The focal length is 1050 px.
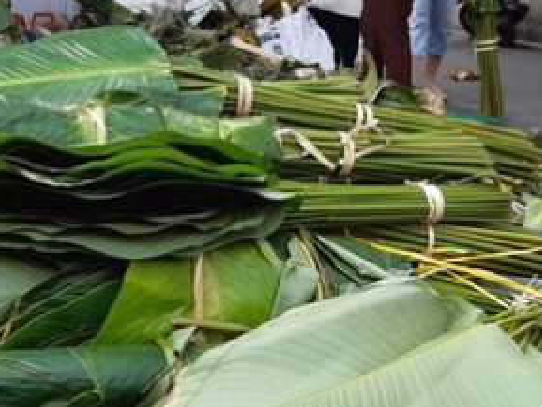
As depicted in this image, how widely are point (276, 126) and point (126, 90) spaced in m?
0.39

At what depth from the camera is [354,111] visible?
9.36ft

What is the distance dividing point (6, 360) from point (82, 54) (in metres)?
1.20

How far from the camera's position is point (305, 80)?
3.10 m

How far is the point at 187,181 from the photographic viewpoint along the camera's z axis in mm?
2033

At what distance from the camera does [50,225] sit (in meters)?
2.01

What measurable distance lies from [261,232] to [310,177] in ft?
1.71

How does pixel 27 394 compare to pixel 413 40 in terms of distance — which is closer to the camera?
pixel 27 394

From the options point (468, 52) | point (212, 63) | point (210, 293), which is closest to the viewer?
point (210, 293)

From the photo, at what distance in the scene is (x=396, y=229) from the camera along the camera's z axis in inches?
101

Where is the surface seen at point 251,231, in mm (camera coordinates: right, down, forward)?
(-39, 55, 2131)

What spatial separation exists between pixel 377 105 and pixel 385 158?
1.34 ft

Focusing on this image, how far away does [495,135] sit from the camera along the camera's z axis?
321cm

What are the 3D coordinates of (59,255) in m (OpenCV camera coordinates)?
(-0.41, 0.10, 2.03)

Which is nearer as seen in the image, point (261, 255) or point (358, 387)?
point (358, 387)

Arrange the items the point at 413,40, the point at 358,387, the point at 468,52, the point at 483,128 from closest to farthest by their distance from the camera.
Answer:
the point at 358,387 < the point at 483,128 < the point at 413,40 < the point at 468,52

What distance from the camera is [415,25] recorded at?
616cm

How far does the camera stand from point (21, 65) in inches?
107

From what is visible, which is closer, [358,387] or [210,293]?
[358,387]

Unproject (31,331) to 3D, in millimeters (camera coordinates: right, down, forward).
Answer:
(-439, 236, 1915)

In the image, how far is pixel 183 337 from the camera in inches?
77.3

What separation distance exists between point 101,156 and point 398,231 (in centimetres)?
84

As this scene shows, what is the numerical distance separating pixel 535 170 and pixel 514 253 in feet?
2.70
